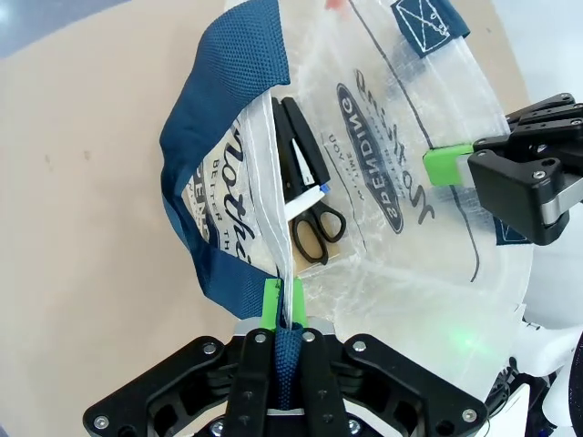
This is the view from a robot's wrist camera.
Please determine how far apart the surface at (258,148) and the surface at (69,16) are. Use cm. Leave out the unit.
43.8
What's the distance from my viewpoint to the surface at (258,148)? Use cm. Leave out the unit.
13.9
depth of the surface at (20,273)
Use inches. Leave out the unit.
12.5
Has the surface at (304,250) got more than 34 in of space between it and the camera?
no
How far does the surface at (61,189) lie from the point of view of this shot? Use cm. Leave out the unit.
33.1
